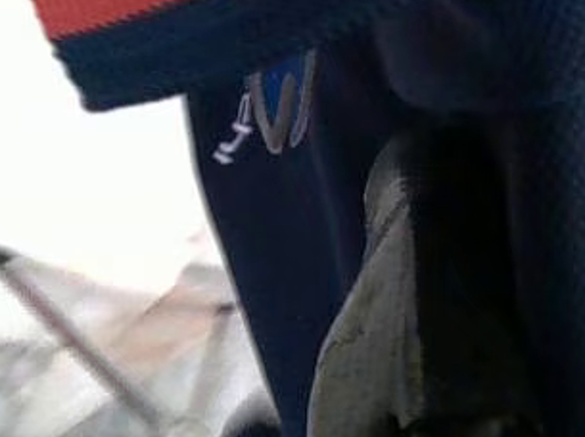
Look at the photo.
How far off is the surface at x=133, y=81 from the surface at x=154, y=66? Use a full sentence.
A straight line from the surface at x=154, y=66 to the surface at x=133, y=81 would be 0.003 metres long.
What is the true 3D distance from the surface at x=52, y=4 to the surface at x=549, y=213? Use a full sentence.
The straight-line distance between the surface at x=52, y=4 and the surface at x=549, y=213 is 0.048 metres.
Compute the depth of the surface at x=348, y=336 in camera coordinates. Use a full sentence.
The camera sees the surface at x=348, y=336 at a depth of 0.065 metres.
What is the distance between the camera and the surface at x=52, y=4? Use a full sentence.
Relative to the camera, the surface at x=52, y=4 sits at a depth of 0.072 metres.
Distance, the surface at x=348, y=336 to the surface at x=561, y=66? Use a full sentence.
The actual distance between the surface at x=348, y=336 and the surface at x=561, y=66 is close to 0.028 metres.
How far into the scene is the surface at x=154, y=66, counting from the camera? Use a full sentence.
Looking through the camera, the surface at x=154, y=66 is about 0.069 metres away.
Checking: how far is the surface at x=549, y=213 from my camera right now? Use a full sentence.
The camera is separated from the surface at x=549, y=213 by 0.056 metres.
How far is the surface at x=133, y=81 from where the picture was taken? Use a full sentence.
The z-distance from the camera to the surface at x=133, y=81 is 0.071 metres.
